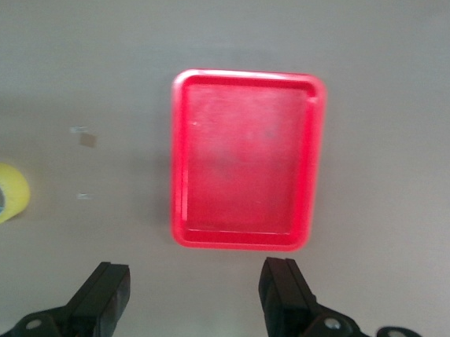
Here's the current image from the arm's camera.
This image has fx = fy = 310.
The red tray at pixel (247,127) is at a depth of 56.6 cm.
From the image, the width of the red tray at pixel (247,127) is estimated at 26.3 cm.
